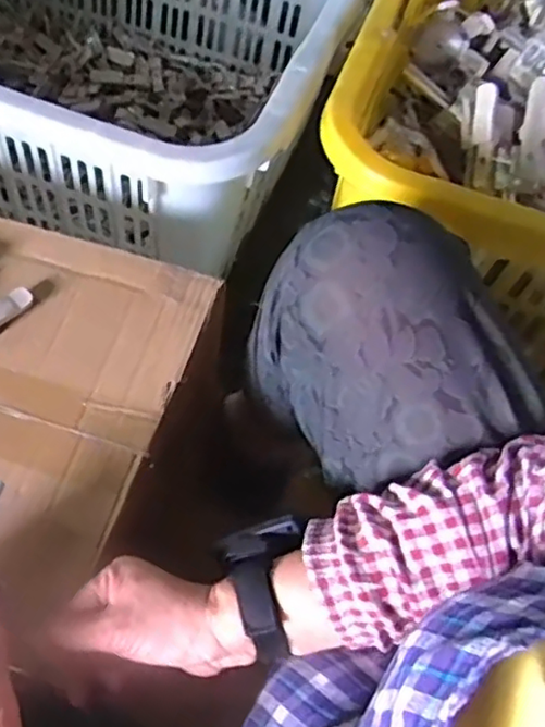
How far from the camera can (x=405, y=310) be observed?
0.441 metres

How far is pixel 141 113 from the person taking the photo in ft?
3.520

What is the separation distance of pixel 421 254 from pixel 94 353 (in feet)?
0.917

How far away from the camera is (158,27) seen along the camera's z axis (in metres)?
1.109

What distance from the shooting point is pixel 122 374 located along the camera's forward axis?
55.9 cm

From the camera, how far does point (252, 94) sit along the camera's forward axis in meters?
1.094

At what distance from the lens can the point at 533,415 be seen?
45.6 centimetres

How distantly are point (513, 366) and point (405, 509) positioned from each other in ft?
0.376

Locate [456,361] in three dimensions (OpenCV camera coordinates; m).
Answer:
(0.107, 0.000, 0.444)

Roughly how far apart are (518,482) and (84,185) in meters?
0.517

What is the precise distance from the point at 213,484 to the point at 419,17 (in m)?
0.604

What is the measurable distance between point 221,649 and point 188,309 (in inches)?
11.20

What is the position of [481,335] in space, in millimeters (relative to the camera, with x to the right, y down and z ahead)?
(122, -15, 449)

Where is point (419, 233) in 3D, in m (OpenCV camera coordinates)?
(0.086, -0.079, 0.452)

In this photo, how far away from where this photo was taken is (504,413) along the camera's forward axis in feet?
1.477

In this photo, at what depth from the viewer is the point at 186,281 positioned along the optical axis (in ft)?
1.971

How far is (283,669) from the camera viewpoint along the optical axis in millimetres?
440

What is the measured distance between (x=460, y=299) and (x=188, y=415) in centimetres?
43.3
